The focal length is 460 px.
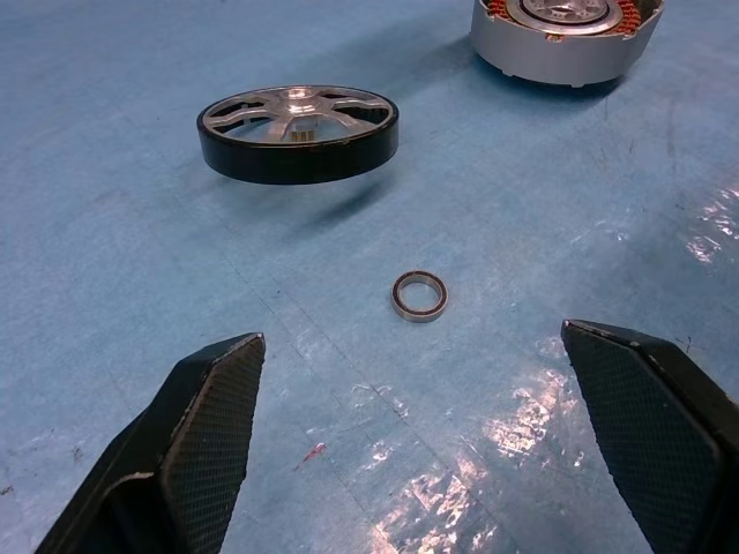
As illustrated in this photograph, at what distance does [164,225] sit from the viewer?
19.3 centimetres

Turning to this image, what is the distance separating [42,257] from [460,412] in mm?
175

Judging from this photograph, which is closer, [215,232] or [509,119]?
[215,232]

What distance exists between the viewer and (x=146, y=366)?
0.148 m

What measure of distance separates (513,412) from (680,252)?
104mm

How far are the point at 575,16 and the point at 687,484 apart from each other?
0.864 ft

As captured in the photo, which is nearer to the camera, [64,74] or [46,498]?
[46,498]

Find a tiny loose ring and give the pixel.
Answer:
[419, 297]

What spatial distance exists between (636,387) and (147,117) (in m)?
0.270

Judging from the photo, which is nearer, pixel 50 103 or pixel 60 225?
pixel 60 225

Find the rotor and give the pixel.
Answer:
(299, 134)

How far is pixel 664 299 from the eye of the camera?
165 millimetres

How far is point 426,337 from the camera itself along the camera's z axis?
15.5 cm

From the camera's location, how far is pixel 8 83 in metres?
0.292

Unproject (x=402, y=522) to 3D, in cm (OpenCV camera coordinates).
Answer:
(0.9, 6.6, 12.2)

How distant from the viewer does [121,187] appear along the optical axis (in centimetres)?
21.2

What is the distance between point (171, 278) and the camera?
0.173 meters

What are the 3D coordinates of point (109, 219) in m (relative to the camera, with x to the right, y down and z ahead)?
(-0.115, -0.026, 0.196)

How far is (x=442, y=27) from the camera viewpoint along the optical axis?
1.031ft
